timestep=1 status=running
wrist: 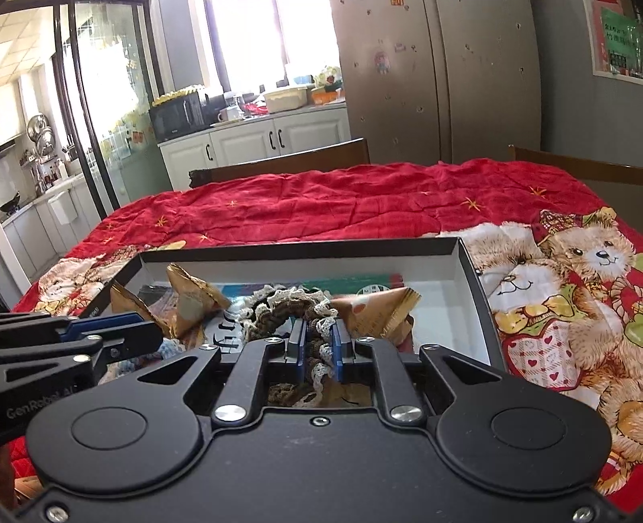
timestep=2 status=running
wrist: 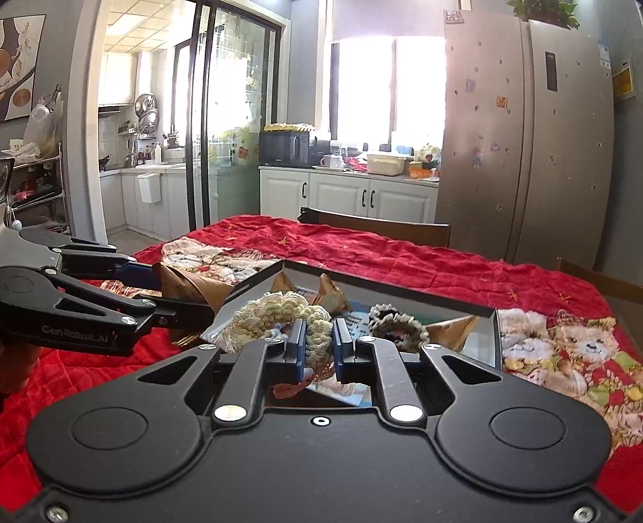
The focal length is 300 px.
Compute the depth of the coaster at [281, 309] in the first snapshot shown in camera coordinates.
0.15m

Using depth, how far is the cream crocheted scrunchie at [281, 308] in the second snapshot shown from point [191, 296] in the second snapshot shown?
0.07m

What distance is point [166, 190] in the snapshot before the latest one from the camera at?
2.06m

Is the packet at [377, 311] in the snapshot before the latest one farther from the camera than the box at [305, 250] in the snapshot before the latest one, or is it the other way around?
the box

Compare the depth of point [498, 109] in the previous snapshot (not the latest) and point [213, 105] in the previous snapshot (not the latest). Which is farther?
point [213, 105] in the previous snapshot (not the latest)

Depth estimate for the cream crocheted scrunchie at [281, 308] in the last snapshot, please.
0.15m

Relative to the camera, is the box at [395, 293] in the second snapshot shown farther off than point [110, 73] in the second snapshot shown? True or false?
false

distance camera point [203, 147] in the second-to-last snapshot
1.77m

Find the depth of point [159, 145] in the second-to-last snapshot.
1.83m

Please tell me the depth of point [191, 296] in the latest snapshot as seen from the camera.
0.18m

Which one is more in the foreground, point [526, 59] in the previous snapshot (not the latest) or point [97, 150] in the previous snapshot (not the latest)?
point [526, 59] in the previous snapshot (not the latest)

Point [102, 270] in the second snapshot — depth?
0.18m

